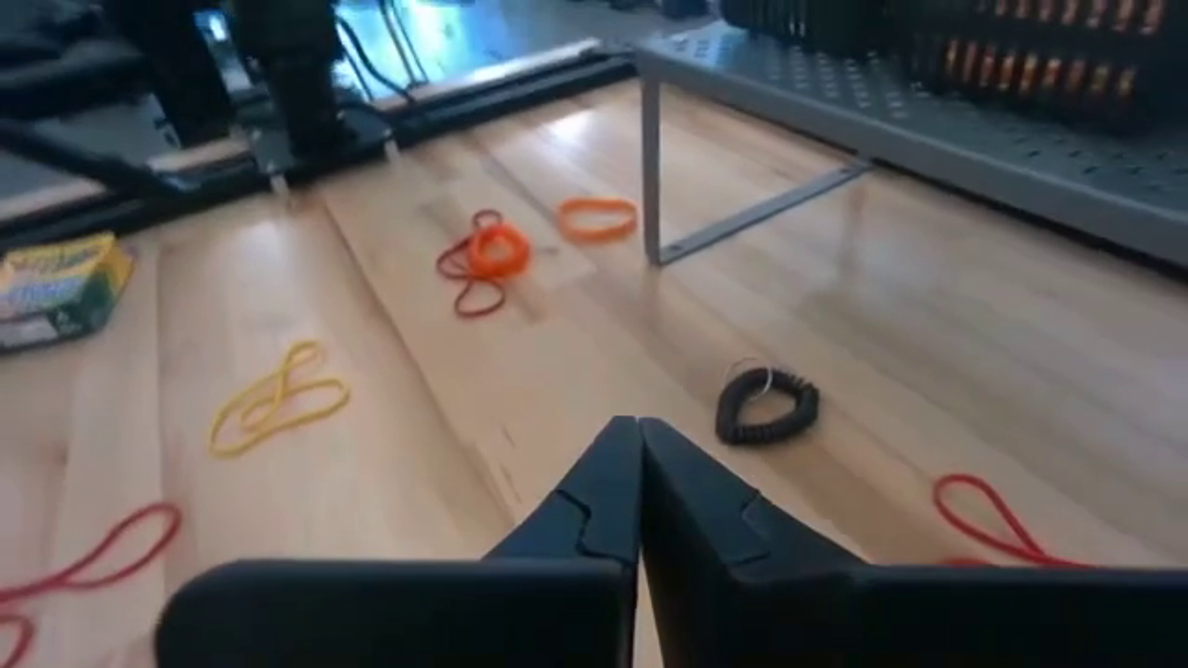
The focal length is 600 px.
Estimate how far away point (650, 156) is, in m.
0.352
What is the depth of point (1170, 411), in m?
0.272
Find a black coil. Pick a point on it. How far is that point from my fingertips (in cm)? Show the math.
Where the fingertips would meet: pixel (648, 440), depth ≈ 10.9 cm
Black coil: pixel (769, 433), depth ≈ 27.7 cm
Ahead = object depth - fingertip depth = 27.7 - 10.9 = 16.8 cm
Right of the fingertips ≈ 7.2 cm
Down from the fingertips ≈ 2.5 cm
Straight-line distance = √(ahead² + right² + down²) = √(16.8² + 7.2² + 2.5²) = 18.4 cm
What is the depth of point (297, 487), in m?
0.289
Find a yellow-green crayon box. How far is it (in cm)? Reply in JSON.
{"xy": [64, 279], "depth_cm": 41.9}
